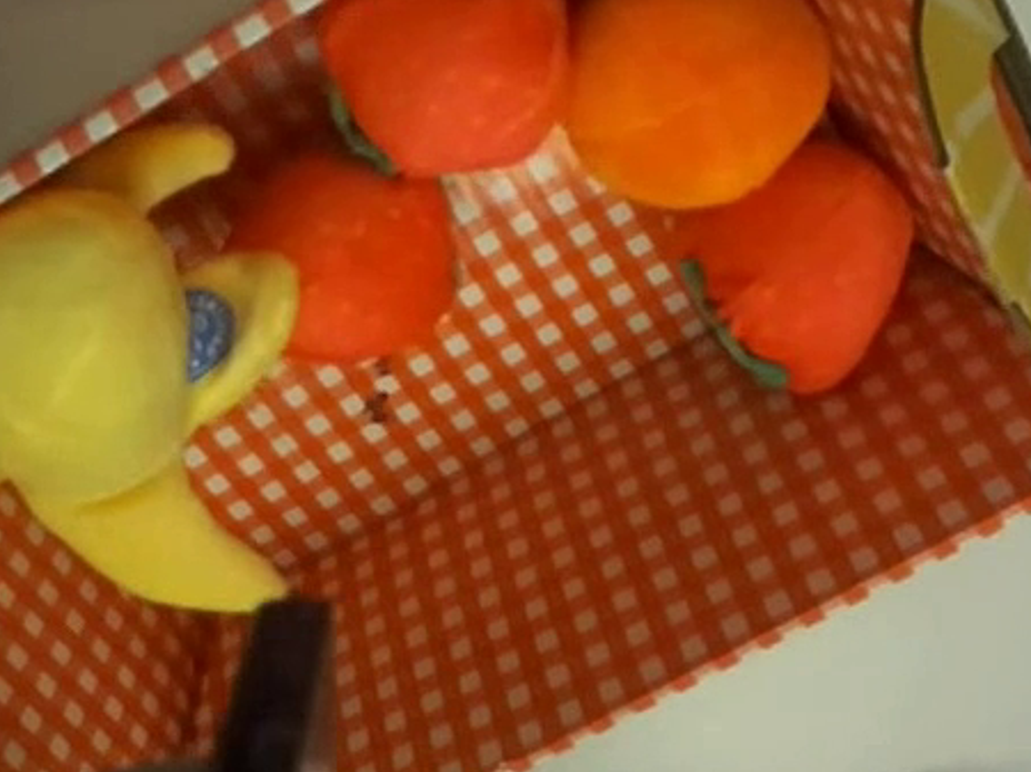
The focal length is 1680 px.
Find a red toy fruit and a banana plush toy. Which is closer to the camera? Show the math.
Red toy fruit: at (363, 264), depth ≈ 36.2 cm
Banana plush toy: at (56, 347), depth ≈ 30.2 cm
Compare the depths: 30.2 < 36.2
Closer: banana plush toy
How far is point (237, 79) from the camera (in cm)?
39.0
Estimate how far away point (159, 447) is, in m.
0.340
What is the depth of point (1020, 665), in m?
0.518
